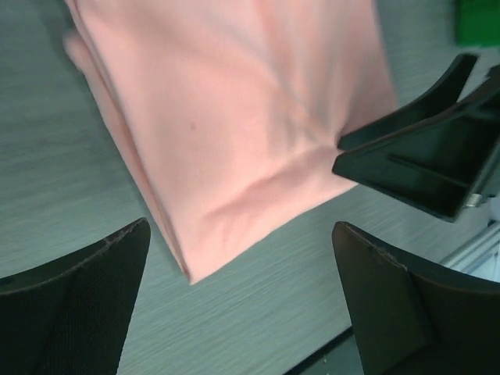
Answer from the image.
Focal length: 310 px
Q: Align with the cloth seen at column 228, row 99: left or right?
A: left
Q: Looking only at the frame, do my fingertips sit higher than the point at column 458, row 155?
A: no
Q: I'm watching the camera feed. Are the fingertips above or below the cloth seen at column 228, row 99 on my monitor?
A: below
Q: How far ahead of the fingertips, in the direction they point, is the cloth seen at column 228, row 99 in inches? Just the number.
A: 4.3
